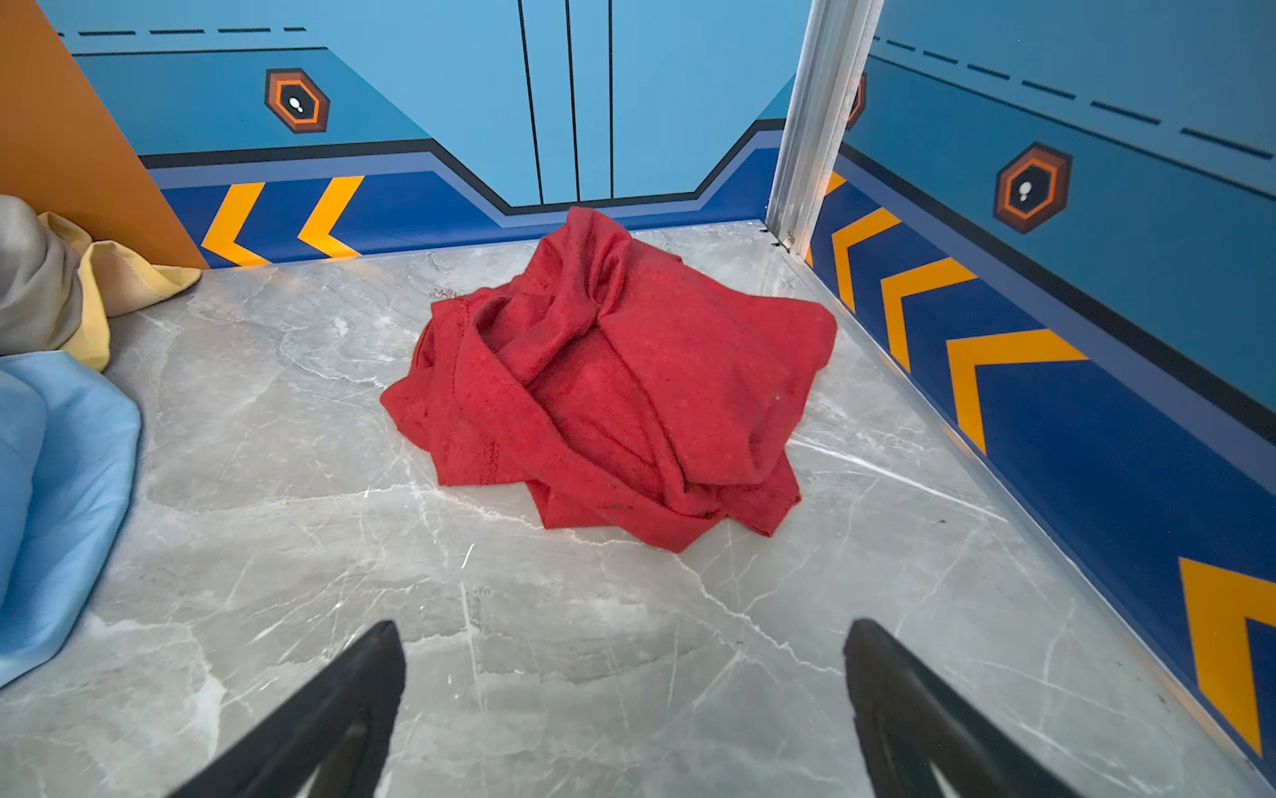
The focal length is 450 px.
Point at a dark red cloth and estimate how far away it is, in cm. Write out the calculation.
Pixel: (609, 380)
Endpoints: (557, 527), (672, 254)
Size in pixels = sqrt((672 - 557)^2 + (527 - 254)^2) = 296 px
True size: about 15.9 cm
Distance = focal length * true size / size in pixels = 450 * 15.9 / 296 = 24.2 cm
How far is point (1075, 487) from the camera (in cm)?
26.7
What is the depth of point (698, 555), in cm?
22.1
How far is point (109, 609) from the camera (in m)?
0.20
